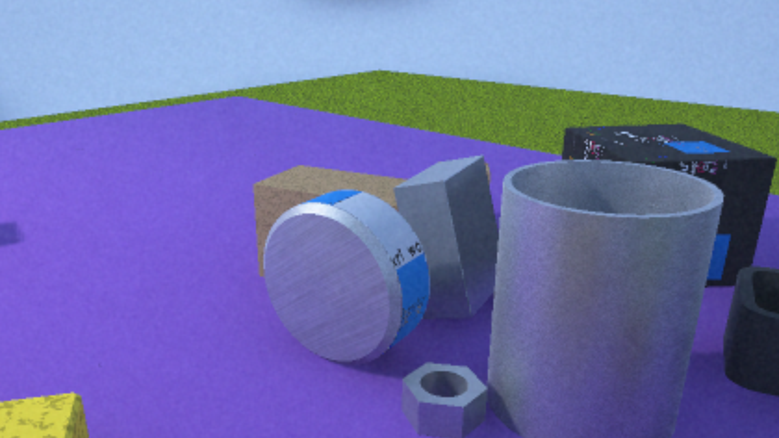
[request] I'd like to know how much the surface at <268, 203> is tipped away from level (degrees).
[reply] 90
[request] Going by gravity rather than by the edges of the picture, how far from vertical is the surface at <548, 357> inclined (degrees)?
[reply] 0
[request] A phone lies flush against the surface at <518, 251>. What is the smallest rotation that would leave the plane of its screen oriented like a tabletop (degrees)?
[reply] 90
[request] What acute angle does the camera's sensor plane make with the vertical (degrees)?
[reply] 19
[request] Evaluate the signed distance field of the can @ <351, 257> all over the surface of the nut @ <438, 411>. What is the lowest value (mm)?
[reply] 18
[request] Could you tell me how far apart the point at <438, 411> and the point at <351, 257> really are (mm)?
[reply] 79
